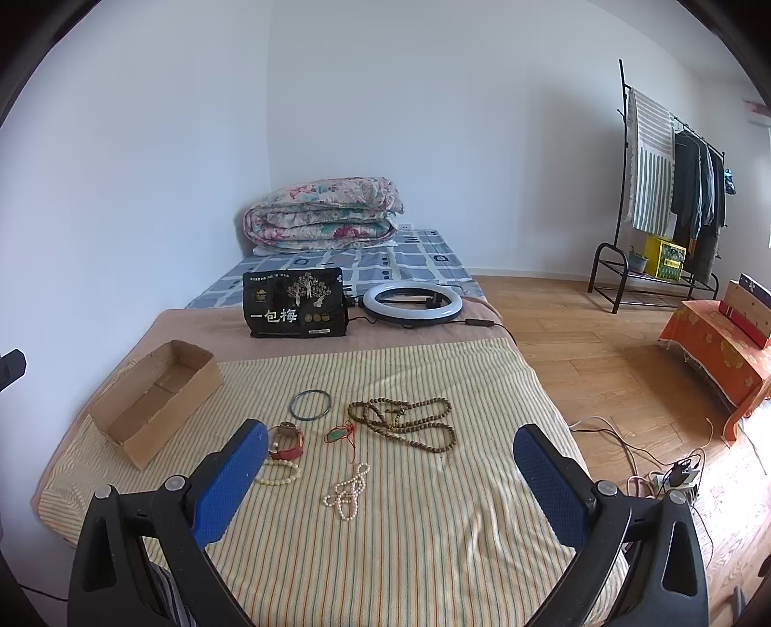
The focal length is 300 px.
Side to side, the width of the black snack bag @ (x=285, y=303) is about 147 mm.
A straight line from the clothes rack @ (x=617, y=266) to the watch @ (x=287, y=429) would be 2022 mm long.
